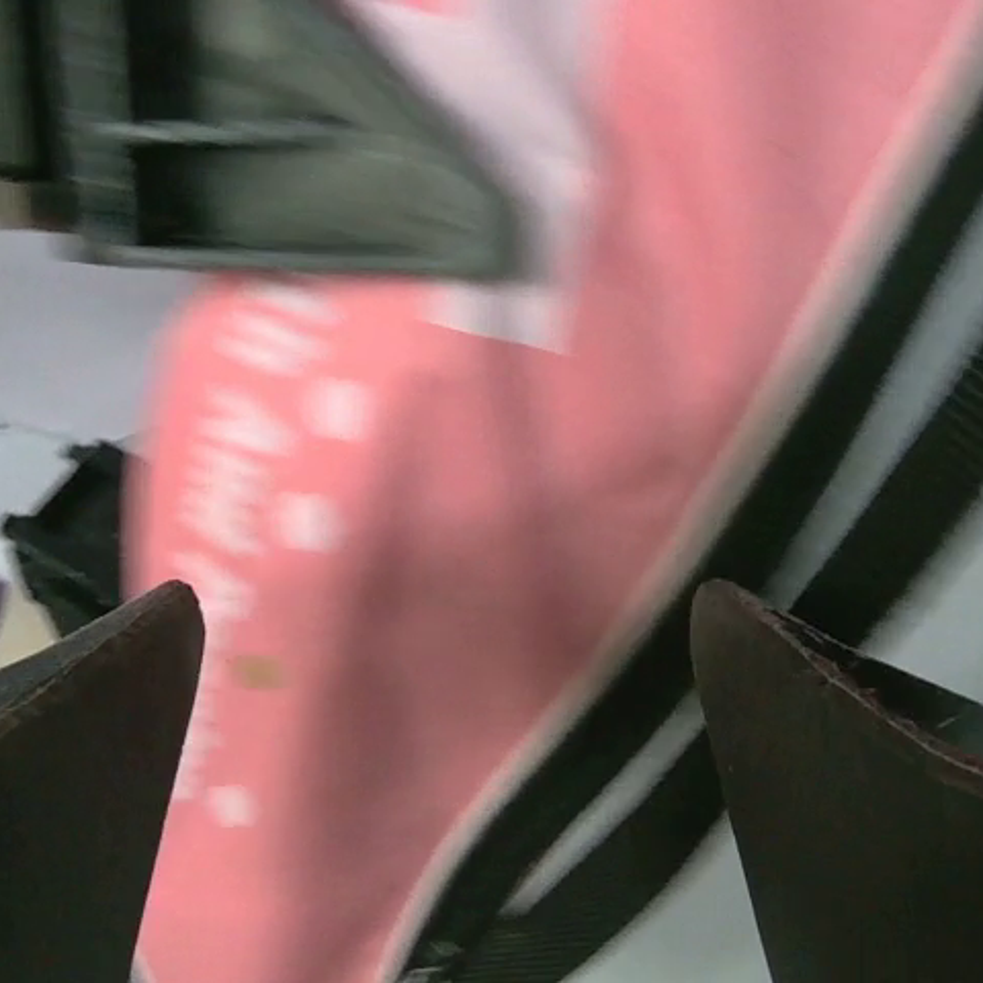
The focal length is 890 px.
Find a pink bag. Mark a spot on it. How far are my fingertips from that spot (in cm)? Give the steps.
Where the fingertips would meet: at (441, 599), depth ~ 14.9 cm
Pink bag: at (453, 455), depth ~ 15.9 cm
Forward = object depth - fingertip depth = 15.9 - 14.9 = 1.0 cm
Right of the fingertips ~ 0.2 cm
Down from the fingertips ~ -2.5 cm
Total distance = sqrt(forward**2 + right**2 + down**2) = sqrt(1.0**2 + 0.2**2 + (-2.5)**2) = 2.7 cm
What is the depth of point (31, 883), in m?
0.090
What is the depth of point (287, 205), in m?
0.157
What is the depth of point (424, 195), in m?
0.143
